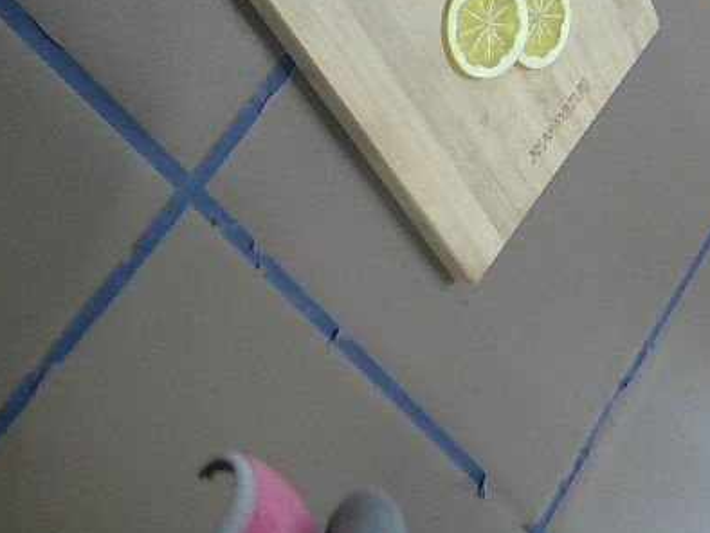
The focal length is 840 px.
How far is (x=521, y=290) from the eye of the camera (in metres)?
0.578

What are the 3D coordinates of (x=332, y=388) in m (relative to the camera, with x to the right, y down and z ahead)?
(-0.013, 0.072, 0.497)

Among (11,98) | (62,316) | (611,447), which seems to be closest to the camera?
(11,98)

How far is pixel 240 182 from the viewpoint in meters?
0.435

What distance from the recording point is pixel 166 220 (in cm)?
41.4

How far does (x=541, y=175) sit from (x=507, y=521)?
0.252 meters

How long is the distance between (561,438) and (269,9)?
1.294ft

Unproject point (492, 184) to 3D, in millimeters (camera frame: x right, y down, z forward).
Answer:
(86, -52, 529)

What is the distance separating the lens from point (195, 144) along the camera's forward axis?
1.364 feet

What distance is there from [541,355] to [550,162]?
14.2 centimetres

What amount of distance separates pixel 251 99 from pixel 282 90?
0.060ft

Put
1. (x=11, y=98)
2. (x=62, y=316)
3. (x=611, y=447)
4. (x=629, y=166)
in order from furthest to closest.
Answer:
(x=611, y=447), (x=629, y=166), (x=62, y=316), (x=11, y=98)

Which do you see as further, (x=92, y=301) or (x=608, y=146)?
(x=608, y=146)

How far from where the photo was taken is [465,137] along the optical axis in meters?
0.505

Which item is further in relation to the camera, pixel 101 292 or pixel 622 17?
pixel 622 17

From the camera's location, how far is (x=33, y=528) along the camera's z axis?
1.313 ft

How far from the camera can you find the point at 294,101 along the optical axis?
44.1cm

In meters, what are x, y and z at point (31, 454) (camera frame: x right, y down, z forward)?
(-0.153, 0.089, 0.393)

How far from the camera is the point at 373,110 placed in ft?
1.514

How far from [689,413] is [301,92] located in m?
0.491

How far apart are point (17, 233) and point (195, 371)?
0.119 meters

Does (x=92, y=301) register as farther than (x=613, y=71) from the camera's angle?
No

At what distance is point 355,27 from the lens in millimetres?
444
